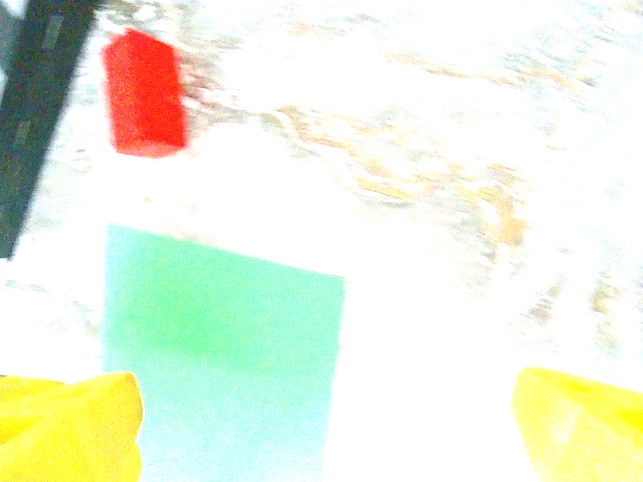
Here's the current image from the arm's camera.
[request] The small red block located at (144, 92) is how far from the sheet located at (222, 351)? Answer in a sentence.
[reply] I'd say 14.6cm.
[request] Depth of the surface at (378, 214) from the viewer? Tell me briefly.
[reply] About 16.6cm from the camera.
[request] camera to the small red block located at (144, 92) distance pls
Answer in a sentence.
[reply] It's about 20.4cm away.
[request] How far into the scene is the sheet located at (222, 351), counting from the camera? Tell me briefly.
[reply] 21.9cm.
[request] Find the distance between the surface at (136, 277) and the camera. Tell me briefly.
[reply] 25.9cm, roughly.
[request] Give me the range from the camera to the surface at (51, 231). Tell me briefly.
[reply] Estimated at 31.8cm.
